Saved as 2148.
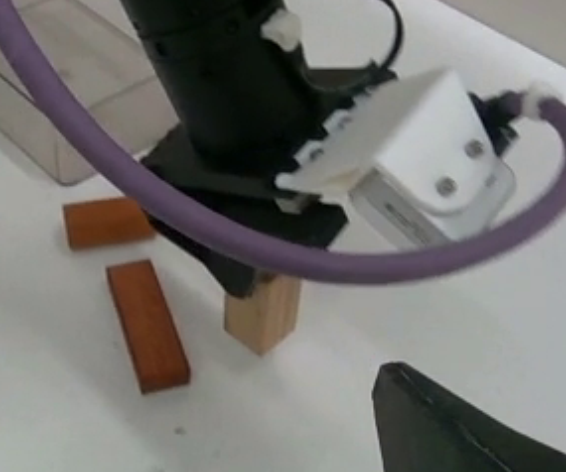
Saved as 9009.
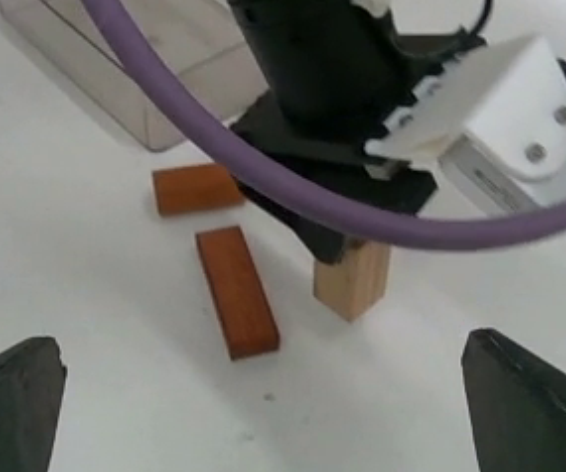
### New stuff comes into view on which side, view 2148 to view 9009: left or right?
left

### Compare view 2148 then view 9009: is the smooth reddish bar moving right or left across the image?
right

